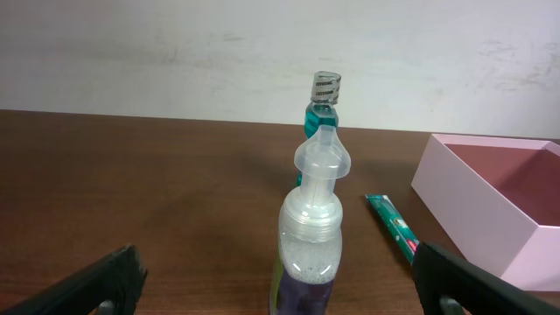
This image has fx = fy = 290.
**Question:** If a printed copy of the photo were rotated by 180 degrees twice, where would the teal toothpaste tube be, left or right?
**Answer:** Right.

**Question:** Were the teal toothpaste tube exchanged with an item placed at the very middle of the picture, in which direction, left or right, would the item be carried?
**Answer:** Right.

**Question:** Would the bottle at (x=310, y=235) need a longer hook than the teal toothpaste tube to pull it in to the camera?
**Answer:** No.

